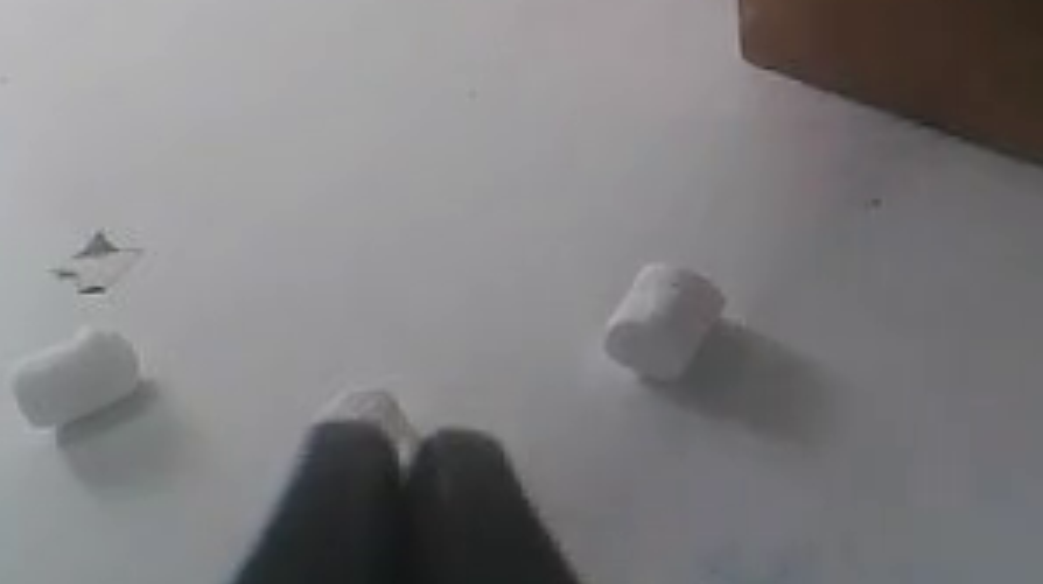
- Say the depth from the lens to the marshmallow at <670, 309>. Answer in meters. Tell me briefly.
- Estimated at 0.442 m.
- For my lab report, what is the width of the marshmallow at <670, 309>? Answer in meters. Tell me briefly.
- roughly 0.022 m
